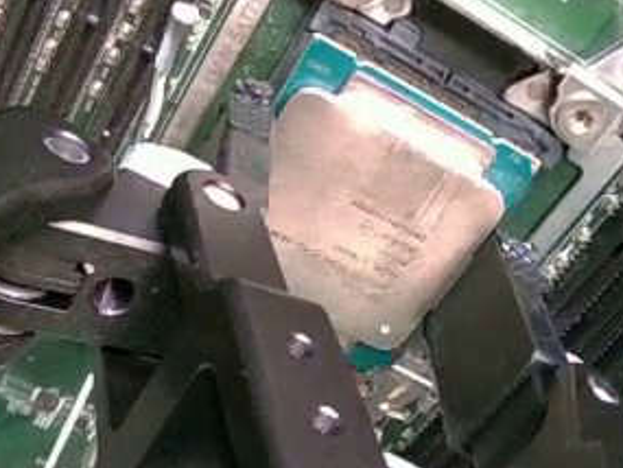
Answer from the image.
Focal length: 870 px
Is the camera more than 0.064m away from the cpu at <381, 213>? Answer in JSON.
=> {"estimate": true}
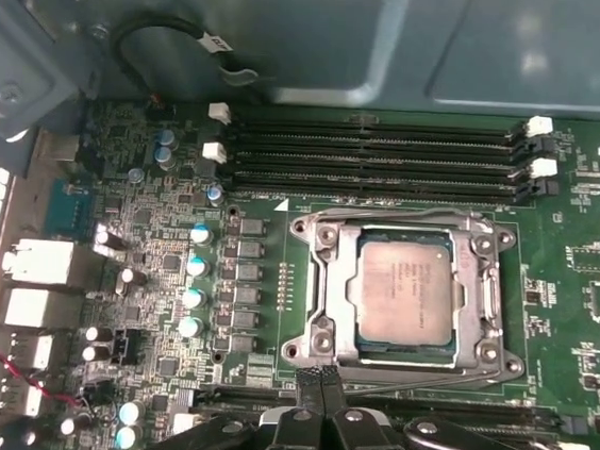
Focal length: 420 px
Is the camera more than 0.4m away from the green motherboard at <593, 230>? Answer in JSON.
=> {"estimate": false}
